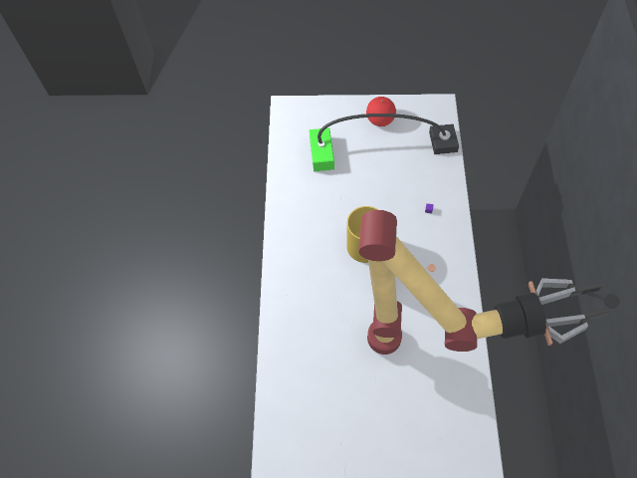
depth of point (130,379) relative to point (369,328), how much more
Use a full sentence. Depth-wise, point (130,379) exceeds point (369,328) by 0.66 m.
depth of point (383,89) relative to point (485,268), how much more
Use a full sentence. Depth-wise, point (383,89) exceeds point (485,268) by 0.40 m.
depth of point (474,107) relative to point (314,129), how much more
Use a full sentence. Depth-wise, point (474,107) exceeds point (314,129) by 0.89 m.
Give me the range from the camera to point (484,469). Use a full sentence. As far as I can tell, point (484,469) is 1.29 m from the camera.
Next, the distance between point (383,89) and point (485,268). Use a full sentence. The real-world distance between point (383,89) and point (485,268) is approximately 0.87 m.
